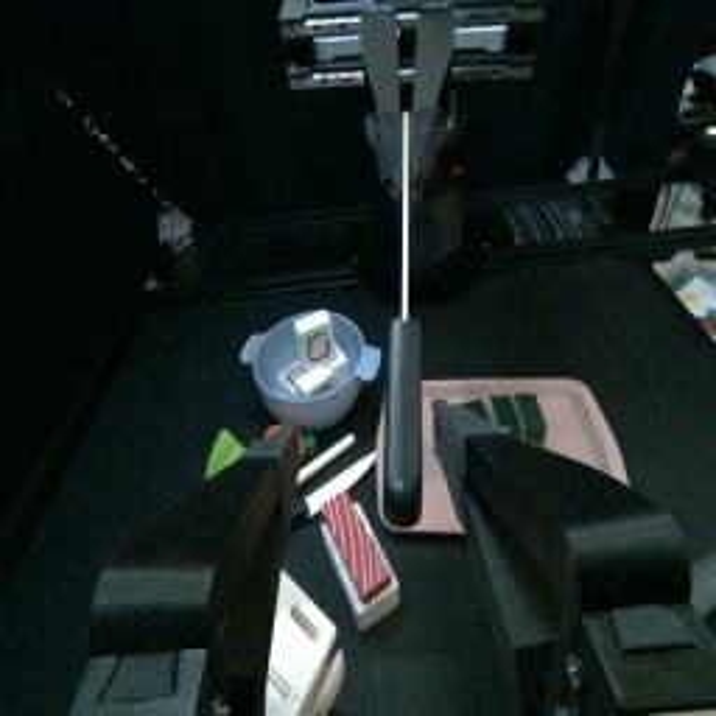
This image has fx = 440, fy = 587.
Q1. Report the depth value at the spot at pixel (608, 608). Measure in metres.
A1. 0.071 metres

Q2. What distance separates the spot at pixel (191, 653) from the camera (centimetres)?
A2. 6.9 centimetres

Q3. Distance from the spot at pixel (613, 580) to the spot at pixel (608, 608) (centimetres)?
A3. 0.4 centimetres

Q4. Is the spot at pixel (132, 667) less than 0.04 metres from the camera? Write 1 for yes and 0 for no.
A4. 0

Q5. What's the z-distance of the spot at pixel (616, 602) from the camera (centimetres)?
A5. 7.1 centimetres

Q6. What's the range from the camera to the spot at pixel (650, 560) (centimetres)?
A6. 7.1 centimetres

